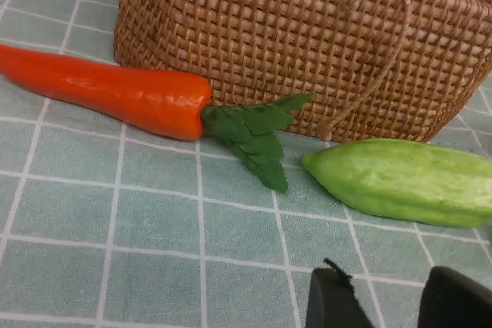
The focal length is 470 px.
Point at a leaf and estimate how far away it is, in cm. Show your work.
Position in the image: (263, 146)
Opposite edges: (245, 151), (280, 144)
Size in the image = √((280 - 245)² + (151 - 144)²) = 36 px
True size ≈ 2.3 cm
Depth = focal length × true size / size in the image = 470 × 2.3 / 36 = 30.0 cm
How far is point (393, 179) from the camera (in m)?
0.274
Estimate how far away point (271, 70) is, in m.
0.280
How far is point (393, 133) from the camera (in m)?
0.308
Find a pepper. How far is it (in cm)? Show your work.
Position in the image: (403, 179)
Opposite edges: (398, 219), (410, 141)
Size in the image = √((410 - 398)² + (219 - 141)²) = 79 px
True size ≈ 4.8 cm
Depth = focal length × true size / size in the image = 470 × 4.8 / 79 = 28.6 cm
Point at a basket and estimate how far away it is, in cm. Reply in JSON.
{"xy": [393, 54], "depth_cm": 26.2}
